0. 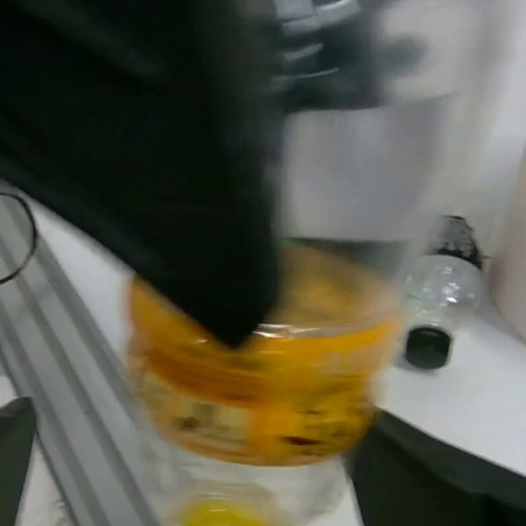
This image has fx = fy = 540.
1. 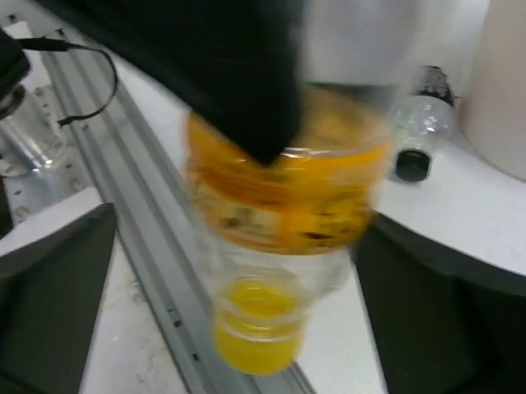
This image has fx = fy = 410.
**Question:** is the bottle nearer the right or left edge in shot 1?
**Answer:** Right.

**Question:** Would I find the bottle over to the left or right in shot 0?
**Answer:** Right.

